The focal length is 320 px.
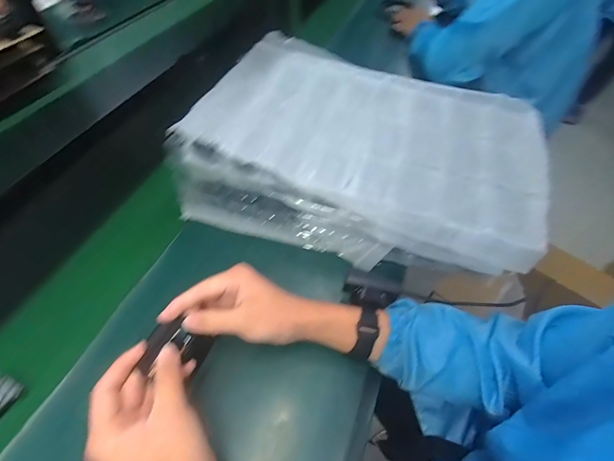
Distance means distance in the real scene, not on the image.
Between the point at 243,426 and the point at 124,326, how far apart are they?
22.2cm

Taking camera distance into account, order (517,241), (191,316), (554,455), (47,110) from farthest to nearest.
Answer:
(47,110) > (517,241) > (191,316) > (554,455)

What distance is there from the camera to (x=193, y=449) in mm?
283

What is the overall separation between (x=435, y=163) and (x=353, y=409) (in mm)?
343

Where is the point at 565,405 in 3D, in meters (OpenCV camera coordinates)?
(0.215, 0.146, 0.265)

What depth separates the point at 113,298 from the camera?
0.506m

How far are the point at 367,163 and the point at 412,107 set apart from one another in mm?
161

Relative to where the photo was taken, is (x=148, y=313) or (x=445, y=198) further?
(x=148, y=313)

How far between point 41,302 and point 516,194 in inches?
27.17

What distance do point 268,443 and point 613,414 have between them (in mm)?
310

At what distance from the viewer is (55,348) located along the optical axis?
0.453m

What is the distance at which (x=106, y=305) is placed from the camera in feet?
1.641

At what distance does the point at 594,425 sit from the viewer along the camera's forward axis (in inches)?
9.04

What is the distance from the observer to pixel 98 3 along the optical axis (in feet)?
3.800

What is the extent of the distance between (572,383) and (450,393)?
148 millimetres

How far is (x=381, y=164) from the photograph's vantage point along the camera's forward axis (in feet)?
1.448

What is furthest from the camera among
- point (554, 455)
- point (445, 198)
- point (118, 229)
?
point (118, 229)

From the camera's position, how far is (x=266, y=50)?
22.75 inches

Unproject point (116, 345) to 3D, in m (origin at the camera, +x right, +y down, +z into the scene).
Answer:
(-0.262, 0.158, 0.438)

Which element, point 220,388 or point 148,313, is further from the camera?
point 148,313

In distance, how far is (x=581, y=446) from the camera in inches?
9.03

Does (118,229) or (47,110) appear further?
(47,110)

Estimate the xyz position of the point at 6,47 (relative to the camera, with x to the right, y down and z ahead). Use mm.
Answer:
(-685, -417, 726)
